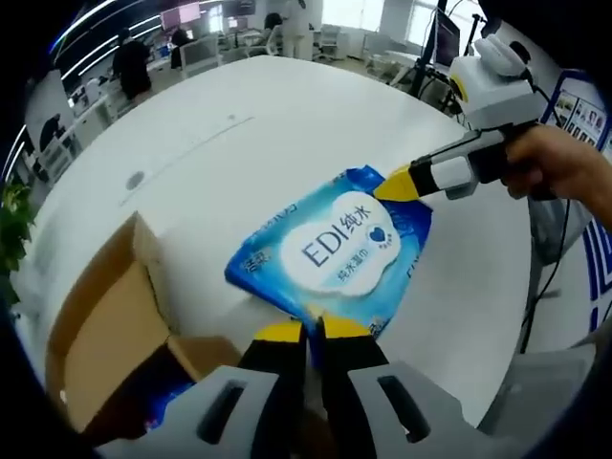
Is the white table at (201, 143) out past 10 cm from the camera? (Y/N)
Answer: Y
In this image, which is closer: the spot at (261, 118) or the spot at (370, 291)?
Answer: The spot at (370, 291)
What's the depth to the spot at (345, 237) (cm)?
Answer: 15.5 cm
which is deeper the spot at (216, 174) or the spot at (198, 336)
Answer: The spot at (216, 174)
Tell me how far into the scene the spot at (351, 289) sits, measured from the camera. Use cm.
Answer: 13.3 cm
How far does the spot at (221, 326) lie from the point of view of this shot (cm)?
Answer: 14.8 cm
